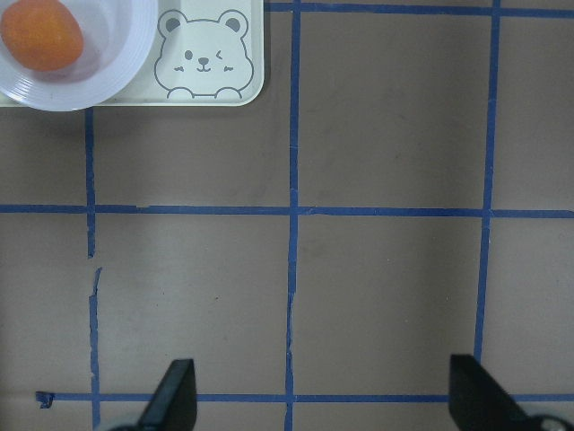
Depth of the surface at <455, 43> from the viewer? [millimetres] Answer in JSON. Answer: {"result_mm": 492}
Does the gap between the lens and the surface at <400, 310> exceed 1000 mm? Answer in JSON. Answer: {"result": false}
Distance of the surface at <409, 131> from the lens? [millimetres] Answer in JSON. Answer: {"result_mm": 500}
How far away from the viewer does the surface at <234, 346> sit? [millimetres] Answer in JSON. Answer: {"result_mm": 520}
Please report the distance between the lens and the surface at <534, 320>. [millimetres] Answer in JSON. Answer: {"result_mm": 524}
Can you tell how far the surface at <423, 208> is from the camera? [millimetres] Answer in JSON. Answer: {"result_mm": 509}
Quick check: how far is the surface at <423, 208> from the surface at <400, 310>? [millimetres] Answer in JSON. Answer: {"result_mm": 129}
